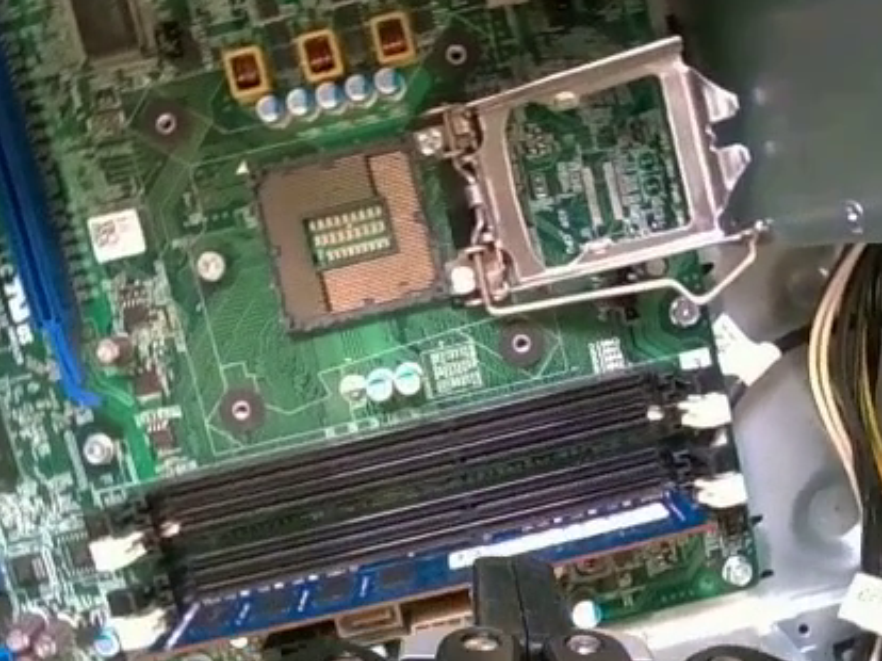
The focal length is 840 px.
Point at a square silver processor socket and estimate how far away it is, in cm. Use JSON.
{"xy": [348, 237], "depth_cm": 21.6}
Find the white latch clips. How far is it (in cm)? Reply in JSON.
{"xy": [719, 493], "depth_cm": 20.7}
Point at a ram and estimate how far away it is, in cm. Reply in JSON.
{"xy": [369, 585], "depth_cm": 20.6}
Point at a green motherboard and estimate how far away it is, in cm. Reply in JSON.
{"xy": [199, 325], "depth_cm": 21.8}
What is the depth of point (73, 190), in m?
0.214
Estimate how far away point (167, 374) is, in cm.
21.9
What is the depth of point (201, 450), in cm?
22.2
